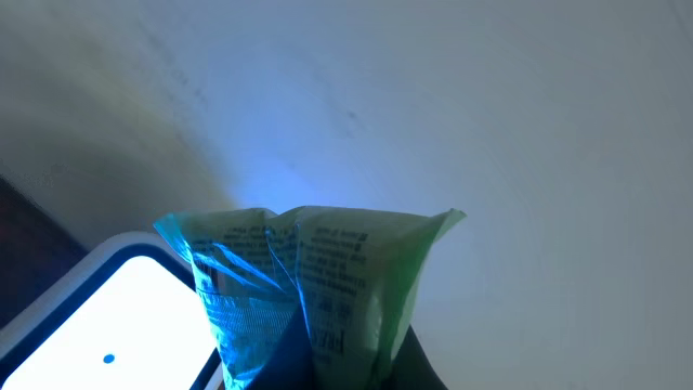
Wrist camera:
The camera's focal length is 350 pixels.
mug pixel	can't see any mug
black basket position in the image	not visible
the scanner at (107, 313) observed depth	15.4 cm
